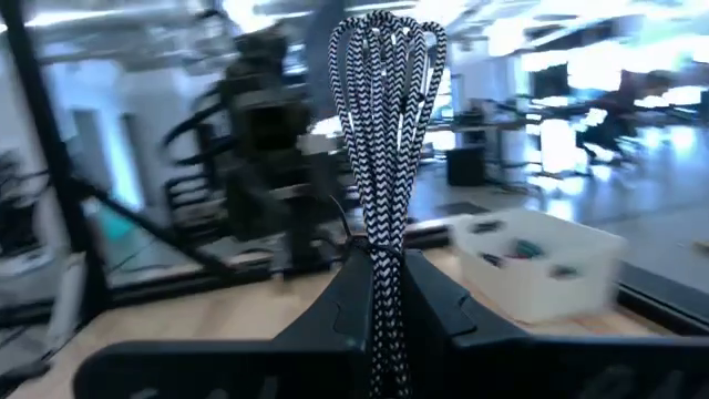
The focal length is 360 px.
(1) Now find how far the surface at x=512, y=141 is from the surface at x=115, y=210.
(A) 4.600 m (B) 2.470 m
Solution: (A) 4.600 m
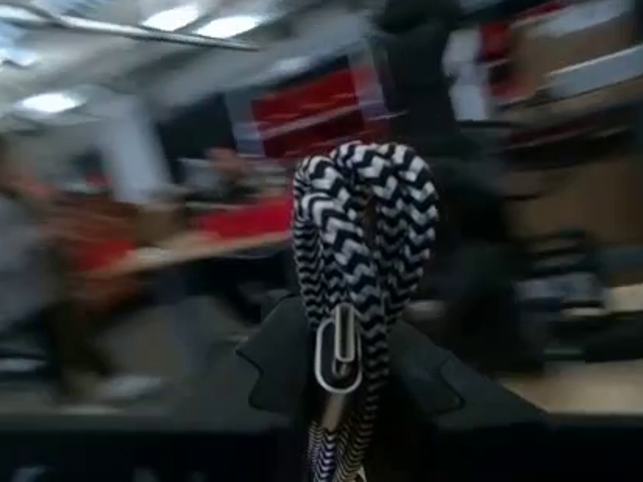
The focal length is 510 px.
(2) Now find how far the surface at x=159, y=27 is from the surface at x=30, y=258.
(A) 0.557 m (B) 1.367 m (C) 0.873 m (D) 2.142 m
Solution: (D) 2.142 m
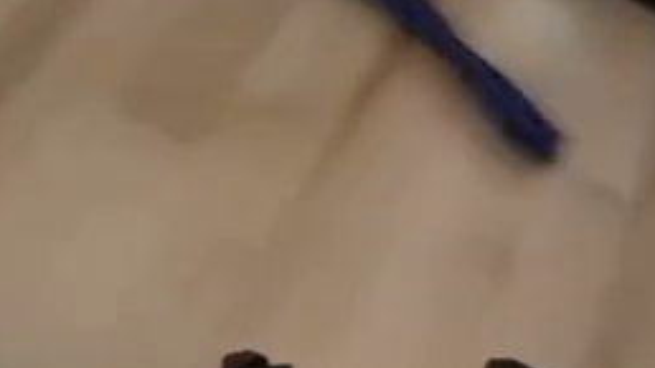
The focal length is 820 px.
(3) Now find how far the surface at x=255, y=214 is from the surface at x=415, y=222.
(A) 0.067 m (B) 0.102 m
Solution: (A) 0.067 m
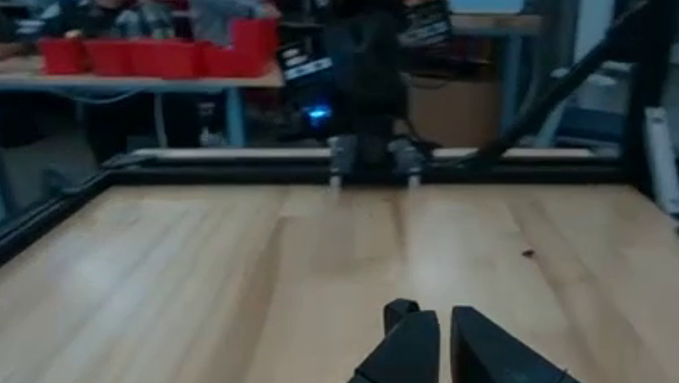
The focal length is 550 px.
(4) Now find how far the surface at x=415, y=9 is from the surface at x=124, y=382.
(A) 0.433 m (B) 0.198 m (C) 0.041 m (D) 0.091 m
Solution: (A) 0.433 m
